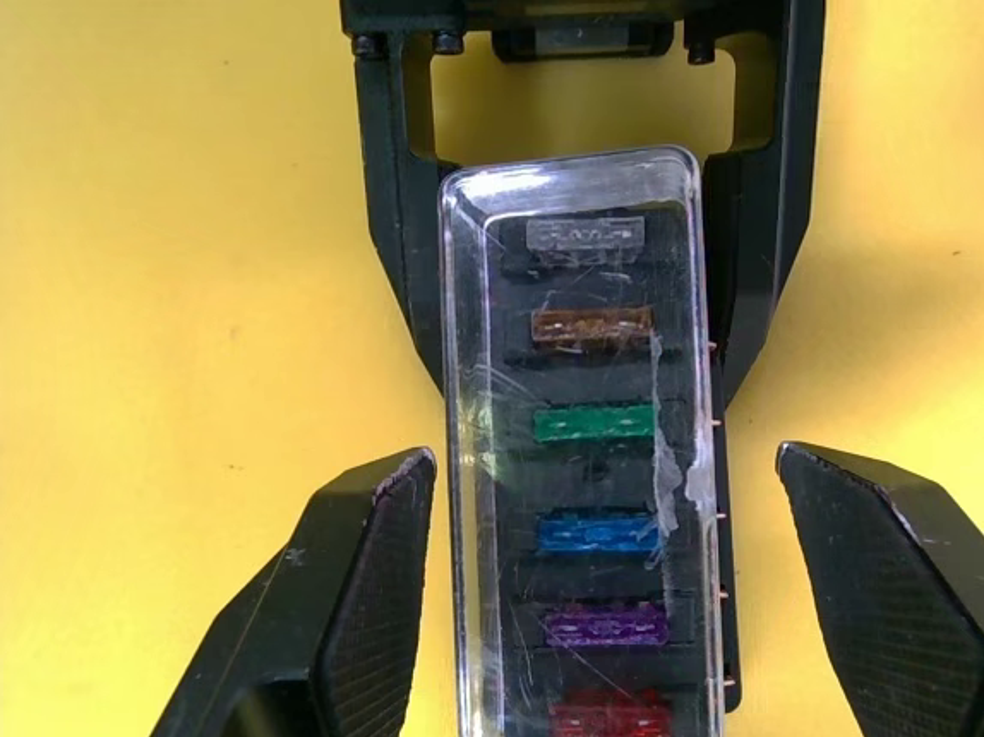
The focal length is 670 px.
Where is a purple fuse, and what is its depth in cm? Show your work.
Location: (580, 624)
Opposite edges: (544, 626), (667, 624)
Size in pixels = √((667 - 544)² + (626 - 624)²) = 123 px
Physical size ≈ 2.0 cm
Distance from the camera = focal length × physical size / size in pixels = 670 × 2.0 / 123 = 10.9 cm
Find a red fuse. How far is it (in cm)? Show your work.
Location: (592, 715)
Opposite edges: (551, 715), (669, 715)
Size in pixels = 669 - 551 = 118 px
Physical size ≈ 1.9 cm
Distance from the camera = focal length × physical size / size in pixels = 670 × 1.9 / 118 = 10.8 cm
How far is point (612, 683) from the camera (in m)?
0.107
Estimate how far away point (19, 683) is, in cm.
14.9
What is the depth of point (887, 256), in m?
0.141
